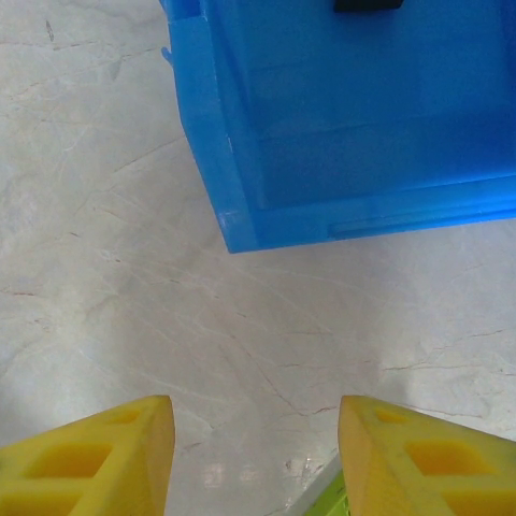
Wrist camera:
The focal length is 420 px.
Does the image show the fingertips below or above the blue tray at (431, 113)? below
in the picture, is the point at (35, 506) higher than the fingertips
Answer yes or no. no
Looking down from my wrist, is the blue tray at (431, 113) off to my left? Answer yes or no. no
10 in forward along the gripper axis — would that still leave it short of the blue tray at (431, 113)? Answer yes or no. no
